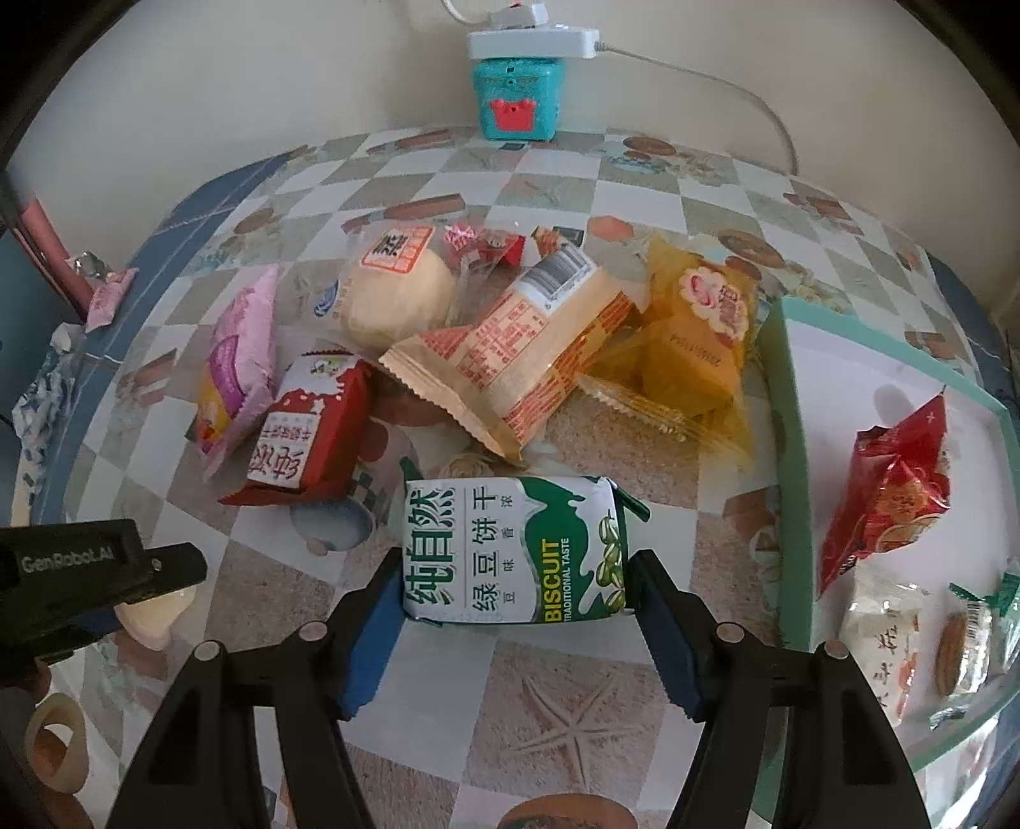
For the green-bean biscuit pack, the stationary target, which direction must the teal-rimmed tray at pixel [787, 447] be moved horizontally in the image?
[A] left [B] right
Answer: [A]
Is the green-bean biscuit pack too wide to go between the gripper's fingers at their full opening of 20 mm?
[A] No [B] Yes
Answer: [B]
